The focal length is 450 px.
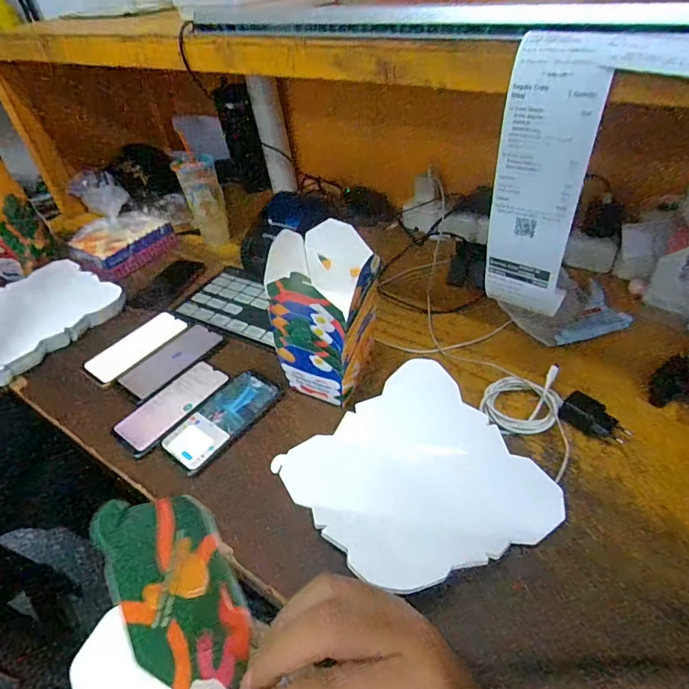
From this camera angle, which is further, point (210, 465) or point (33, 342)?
point (33, 342)

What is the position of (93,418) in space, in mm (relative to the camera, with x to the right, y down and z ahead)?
(-355, 105, 637)

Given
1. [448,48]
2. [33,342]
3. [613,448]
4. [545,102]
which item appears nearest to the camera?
[545,102]

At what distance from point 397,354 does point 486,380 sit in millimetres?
135

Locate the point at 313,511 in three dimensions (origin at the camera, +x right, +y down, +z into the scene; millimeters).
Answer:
(-35, 186, 501)

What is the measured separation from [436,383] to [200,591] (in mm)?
389

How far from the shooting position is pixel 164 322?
2.547ft

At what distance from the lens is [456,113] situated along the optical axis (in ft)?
2.55

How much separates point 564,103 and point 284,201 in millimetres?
816

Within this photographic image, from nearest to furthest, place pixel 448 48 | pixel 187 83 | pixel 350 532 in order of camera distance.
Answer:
pixel 448 48
pixel 350 532
pixel 187 83

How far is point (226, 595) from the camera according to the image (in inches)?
10.02

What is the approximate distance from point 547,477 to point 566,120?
36.0 cm

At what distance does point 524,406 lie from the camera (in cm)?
58.4

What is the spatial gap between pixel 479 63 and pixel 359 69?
0.14m

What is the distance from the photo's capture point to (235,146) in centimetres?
107.0

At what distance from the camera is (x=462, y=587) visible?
1.343 feet

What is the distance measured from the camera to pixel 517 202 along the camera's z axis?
445 millimetres

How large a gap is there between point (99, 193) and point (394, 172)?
595 mm

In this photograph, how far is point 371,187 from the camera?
991mm

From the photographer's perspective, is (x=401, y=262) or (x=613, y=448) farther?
(x=401, y=262)

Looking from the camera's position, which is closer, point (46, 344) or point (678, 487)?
point (678, 487)

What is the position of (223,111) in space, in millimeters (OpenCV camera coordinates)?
(-278, -533, 1029)

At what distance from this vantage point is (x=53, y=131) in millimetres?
1020
